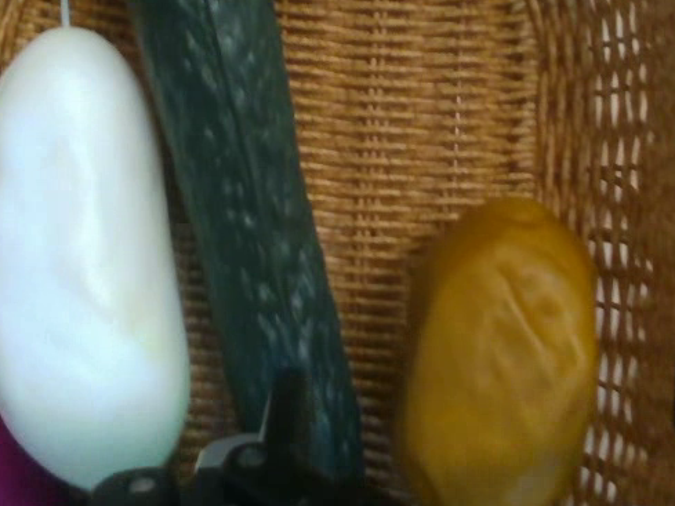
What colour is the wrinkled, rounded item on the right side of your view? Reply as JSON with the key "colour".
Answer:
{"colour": "yellow-orange"}
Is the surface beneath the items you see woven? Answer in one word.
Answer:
Yes
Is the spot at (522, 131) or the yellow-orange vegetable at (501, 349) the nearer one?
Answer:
the yellow-orange vegetable at (501, 349)
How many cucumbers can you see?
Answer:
You can see one cucumber.
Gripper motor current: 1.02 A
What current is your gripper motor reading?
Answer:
1.02 A
